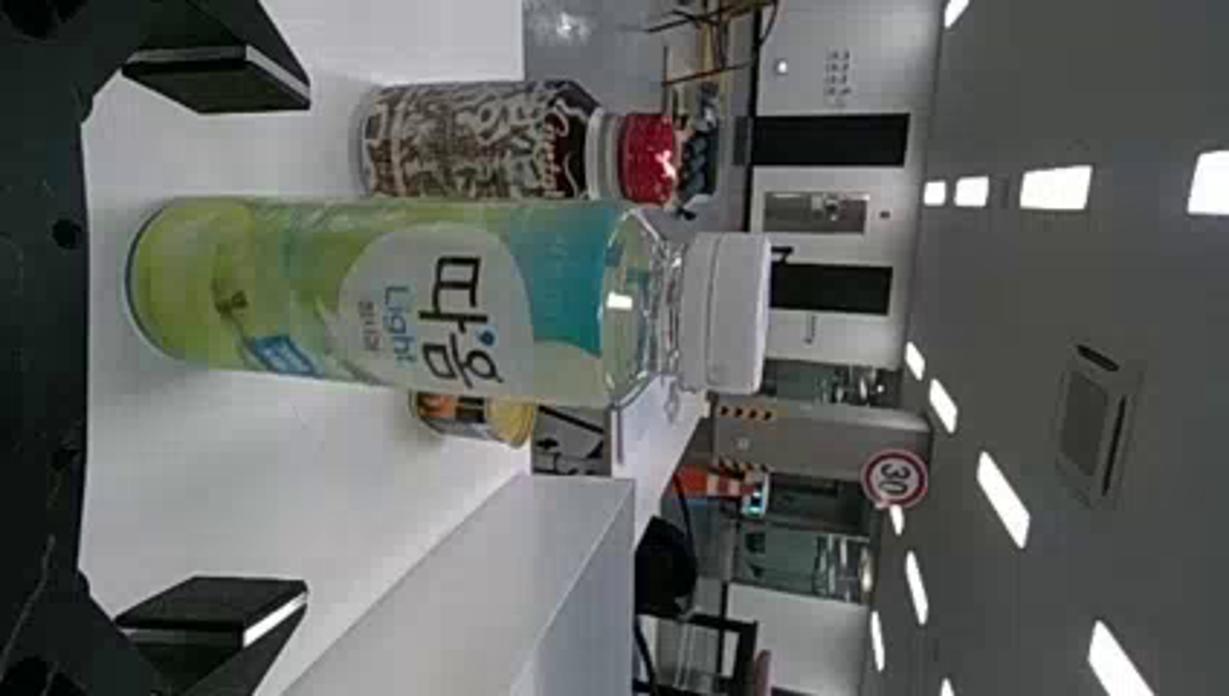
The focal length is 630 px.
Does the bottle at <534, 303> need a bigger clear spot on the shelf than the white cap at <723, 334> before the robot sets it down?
Yes.
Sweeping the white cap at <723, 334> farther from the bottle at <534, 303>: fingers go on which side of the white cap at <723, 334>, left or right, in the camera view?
Left.
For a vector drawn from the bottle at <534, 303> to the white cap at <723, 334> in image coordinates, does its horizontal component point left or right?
Right.
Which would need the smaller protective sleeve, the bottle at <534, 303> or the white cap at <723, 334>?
The white cap.
